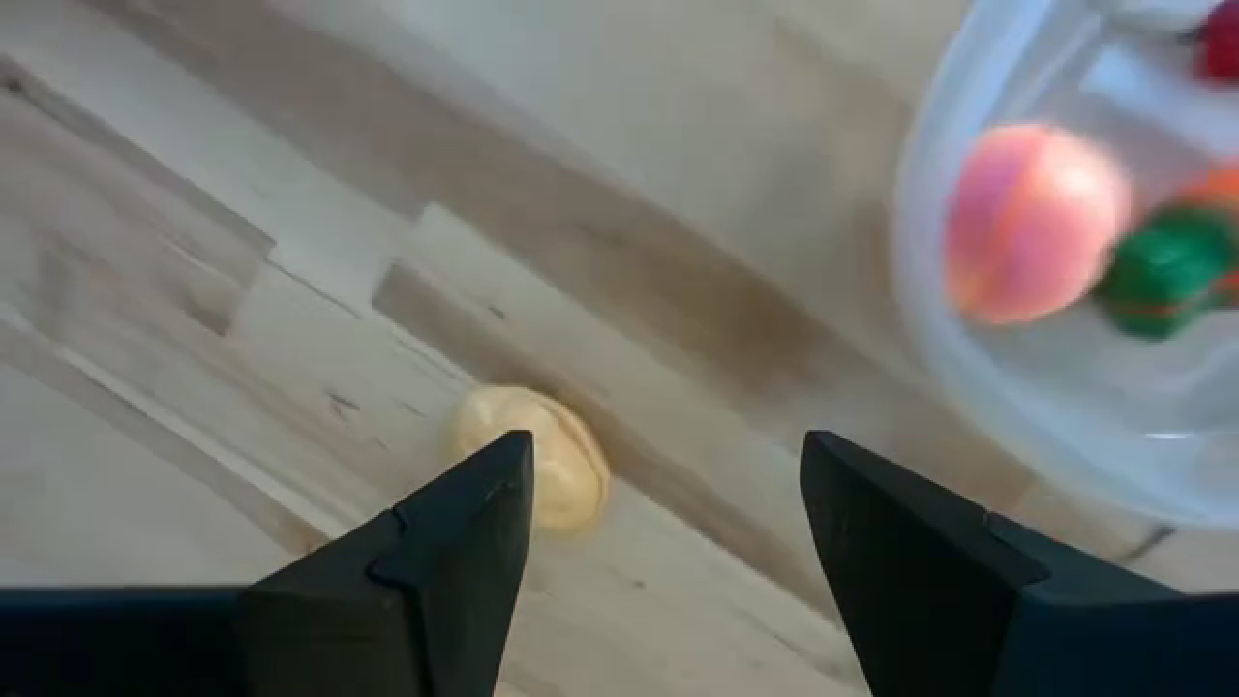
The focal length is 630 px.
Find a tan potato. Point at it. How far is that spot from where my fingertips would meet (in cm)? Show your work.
Where the fingertips would meet: at (682, 463), depth: about 11.0 cm
Tan potato: at (500, 409), depth: about 23.0 cm
Ahead = object depth - fingertip depth = 23.0 - 11.0 = 12.0 cm
Right of the fingertips: about -5.6 cm
Down from the fingertips: about 0.1 cm
Straight-line distance = sqrt(ahead^2 + right^2 + down^2) = sqrt(12.0^2 + (-5.6)^2 + 0.1^2) = 13.2 cm
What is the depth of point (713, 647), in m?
0.248
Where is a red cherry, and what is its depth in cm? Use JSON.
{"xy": [1210, 59], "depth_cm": 19.3}
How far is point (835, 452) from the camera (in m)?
0.095
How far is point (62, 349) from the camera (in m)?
0.244
